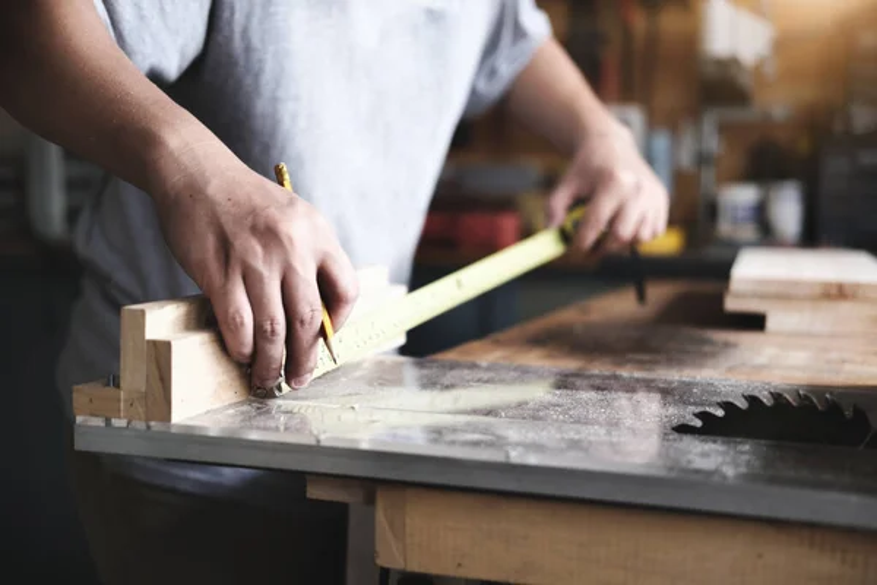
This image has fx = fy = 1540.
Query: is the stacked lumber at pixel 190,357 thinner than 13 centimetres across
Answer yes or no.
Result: Yes.
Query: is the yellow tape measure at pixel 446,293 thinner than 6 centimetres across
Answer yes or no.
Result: Yes.
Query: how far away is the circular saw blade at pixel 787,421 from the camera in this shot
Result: Roughly 111.4 centimetres.
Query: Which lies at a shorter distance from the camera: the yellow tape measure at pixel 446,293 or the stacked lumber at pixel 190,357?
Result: Going with the stacked lumber.
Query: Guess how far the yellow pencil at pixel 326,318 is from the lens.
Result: The yellow pencil at pixel 326,318 sits about 109.4 centimetres away.
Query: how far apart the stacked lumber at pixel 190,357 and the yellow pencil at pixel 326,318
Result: 10.0 centimetres
